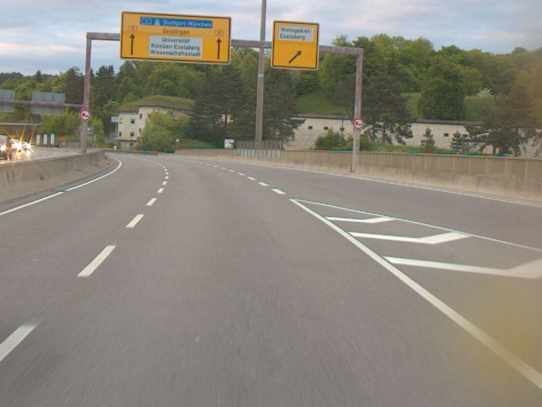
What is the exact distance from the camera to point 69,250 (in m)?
13.1

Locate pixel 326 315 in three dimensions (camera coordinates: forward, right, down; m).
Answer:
(8.56, 0.50, 0.96)

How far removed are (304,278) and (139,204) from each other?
1241 centimetres

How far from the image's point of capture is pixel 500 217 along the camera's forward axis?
20137mm

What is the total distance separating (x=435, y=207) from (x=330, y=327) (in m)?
15.7

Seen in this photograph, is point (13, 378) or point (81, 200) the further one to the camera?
point (81, 200)

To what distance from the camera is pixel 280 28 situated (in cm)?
4906

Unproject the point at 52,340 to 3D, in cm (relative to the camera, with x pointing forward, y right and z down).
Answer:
(741, -172, 103)

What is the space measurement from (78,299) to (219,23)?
4068 cm

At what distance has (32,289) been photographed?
9.74m

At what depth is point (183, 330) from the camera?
7.83 m

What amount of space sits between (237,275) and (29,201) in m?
12.8

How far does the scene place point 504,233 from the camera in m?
16.4

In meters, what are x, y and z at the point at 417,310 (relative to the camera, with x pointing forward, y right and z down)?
(8.81, 1.37, 0.94)

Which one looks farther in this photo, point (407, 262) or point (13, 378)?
point (407, 262)

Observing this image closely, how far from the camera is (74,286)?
1002 cm

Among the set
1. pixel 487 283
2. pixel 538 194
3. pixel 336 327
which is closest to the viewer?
pixel 336 327

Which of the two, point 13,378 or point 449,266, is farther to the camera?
point 449,266

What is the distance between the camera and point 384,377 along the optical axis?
6351mm

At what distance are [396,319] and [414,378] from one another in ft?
6.59

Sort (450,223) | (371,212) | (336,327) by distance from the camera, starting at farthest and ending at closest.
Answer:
(371,212), (450,223), (336,327)

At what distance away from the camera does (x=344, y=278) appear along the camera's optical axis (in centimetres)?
1074

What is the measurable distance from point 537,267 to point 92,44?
3935 cm
